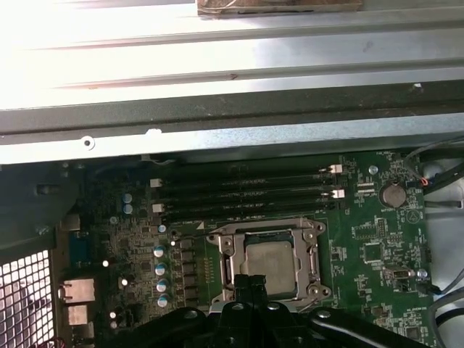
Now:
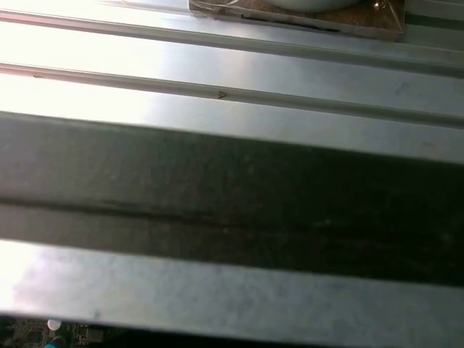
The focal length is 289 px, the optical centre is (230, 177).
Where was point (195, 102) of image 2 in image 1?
[215, 85]
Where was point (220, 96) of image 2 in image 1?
[232, 78]
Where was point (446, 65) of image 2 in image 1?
[399, 22]
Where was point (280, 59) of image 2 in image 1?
[273, 41]
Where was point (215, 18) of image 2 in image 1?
[218, 18]
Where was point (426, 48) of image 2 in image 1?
[382, 12]
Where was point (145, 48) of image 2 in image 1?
[169, 51]
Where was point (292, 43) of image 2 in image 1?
[279, 26]
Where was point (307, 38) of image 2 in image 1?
[290, 21]
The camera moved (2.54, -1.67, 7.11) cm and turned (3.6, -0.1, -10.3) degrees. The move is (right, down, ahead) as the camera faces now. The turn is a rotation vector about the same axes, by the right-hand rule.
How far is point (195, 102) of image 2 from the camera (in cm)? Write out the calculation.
Match in image 1: (215, 85)
Lens distortion: small
Without the rotation = (215, 85) rotated by (-3.6, 0.1, 10.3) degrees = (231, 103)
Shift in x = 231 - 195 = 36 px
Pixels from centre = 231 - 230 = 1 px
Depth = (focal length × move right - pixels from centre × move ahead) / shift = (289 × 2.54 - 1 × 7.11) / 36 = (734.06 - 7.11) / 36 = 726.95 / 36 = 20.2 cm
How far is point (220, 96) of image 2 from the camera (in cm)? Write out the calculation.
Match in image 1: (232, 78)
Lens distortion: small
Without the rotation = (232, 78) rotated by (-3.6, 0.1, 10.3) degrees = (248, 100)
Shift in x = 248 - 220 = 28 px
Pixels from centre = 248 - 230 = 18 px
Depth = (focal length × move right - pixels from centre × move ahead) / shift = (289 × 2.54 - 18 × 7.11) / 28 = (734.06 - 127.98) / 28 = 606.08 / 28 = 21.6 cm
